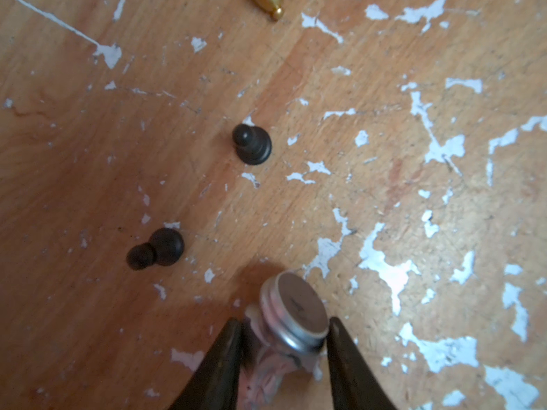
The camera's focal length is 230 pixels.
pixel (456,43) distance to camera = 9.2 centimetres
Euclidean distance pixel (266,26) to pixel (90,85) = 8.8 centimetres
est. distance pixel (456,43) to pixel (322,204) = 8.4 centimetres
camera range to pixel (463,397) = 9.5 centimetres
